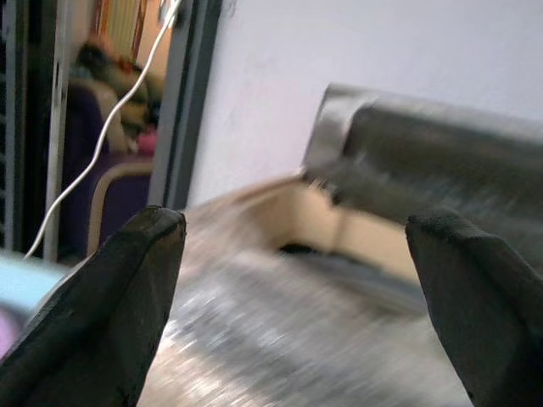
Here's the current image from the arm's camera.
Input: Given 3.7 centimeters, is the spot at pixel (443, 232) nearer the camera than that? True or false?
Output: False
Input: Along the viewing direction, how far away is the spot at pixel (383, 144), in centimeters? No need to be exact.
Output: 47 centimeters
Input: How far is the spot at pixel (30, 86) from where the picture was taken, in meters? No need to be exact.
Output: 1.12 meters
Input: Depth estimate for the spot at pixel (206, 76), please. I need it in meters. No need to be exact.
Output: 0.76 meters
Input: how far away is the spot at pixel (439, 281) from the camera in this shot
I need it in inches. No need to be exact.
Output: 3 inches
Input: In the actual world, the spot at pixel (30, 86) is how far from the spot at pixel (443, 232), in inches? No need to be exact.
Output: 54 inches
